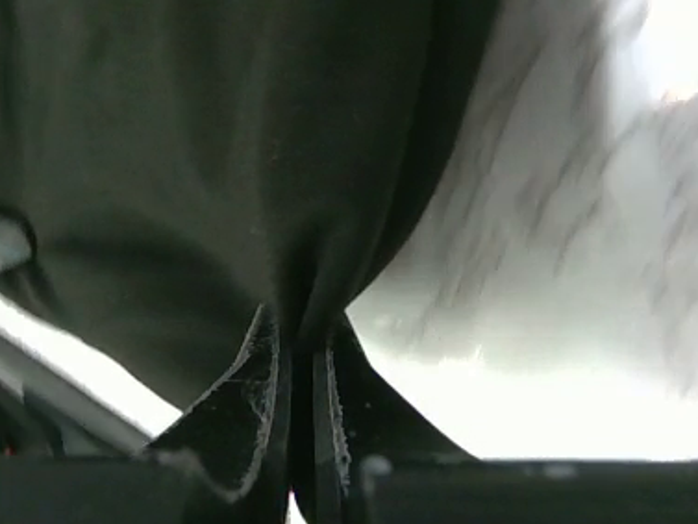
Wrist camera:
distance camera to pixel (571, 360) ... 0.15 m
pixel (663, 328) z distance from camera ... 0.13 m
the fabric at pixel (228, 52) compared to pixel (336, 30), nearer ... Pixel (336, 30)
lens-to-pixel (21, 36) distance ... 0.24 m
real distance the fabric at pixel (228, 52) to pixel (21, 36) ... 0.11 m
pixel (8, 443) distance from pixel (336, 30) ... 0.44 m
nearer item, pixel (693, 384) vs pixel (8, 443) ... Pixel (693, 384)
